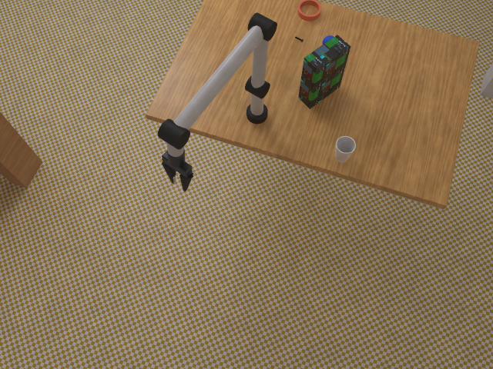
- Determine whether the cup at pixel (344,146) is located at a distance greater than 3 metres from the camera. Yes or no?
- No
- distance the cup at pixel (344,146) and the box at pixel (323,71)
- 0.26 metres
- Distance, pixel (122,238) to pixel (324,182)?
- 1.11 metres
- Quick one: depth of the box at pixel (323,71)?
- 1.60 metres
- depth of pixel (72,99)
- 2.91 metres
- Tell me the distance from the viewpoint to pixel (90,108).
- 2.88 metres
- What depth would a depth sensor at the camera report for pixel (122,238)?
- 2.55 metres
- what depth is pixel (284,250) at
- 2.52 metres
